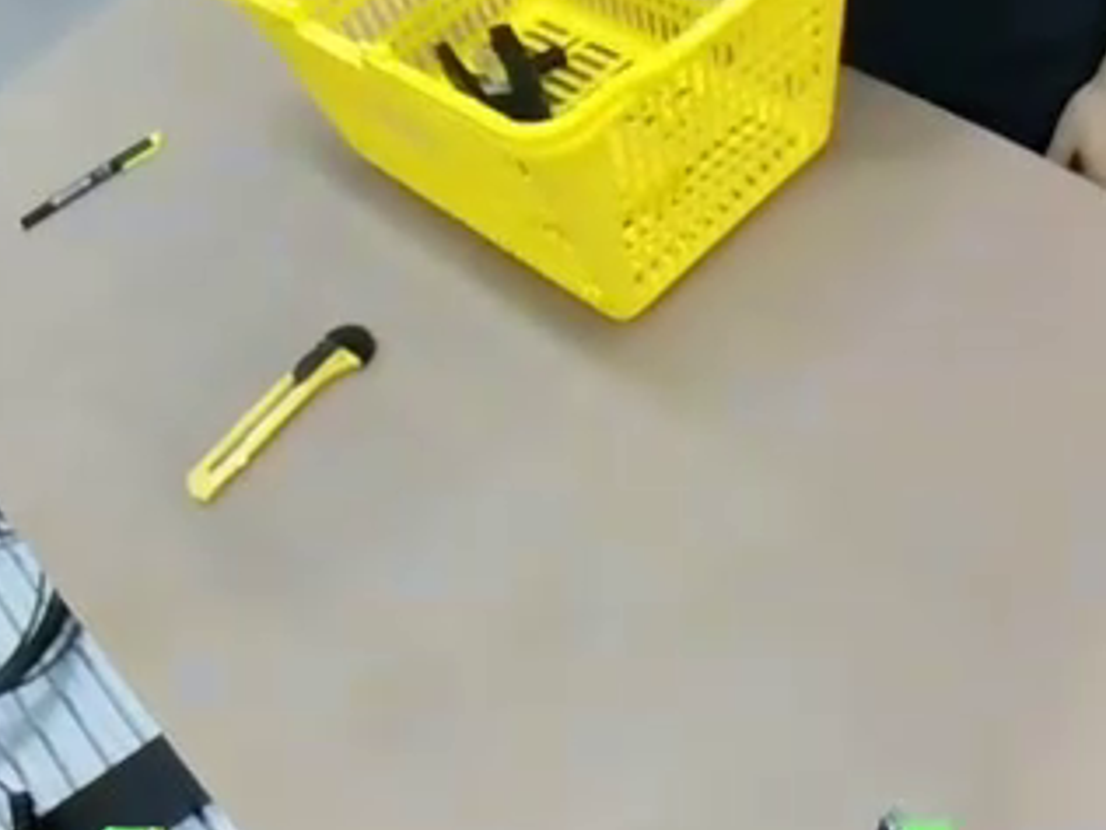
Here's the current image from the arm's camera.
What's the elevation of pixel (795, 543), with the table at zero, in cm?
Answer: Approximately 0.0 cm.
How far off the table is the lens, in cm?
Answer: Approximately 56.2 cm.
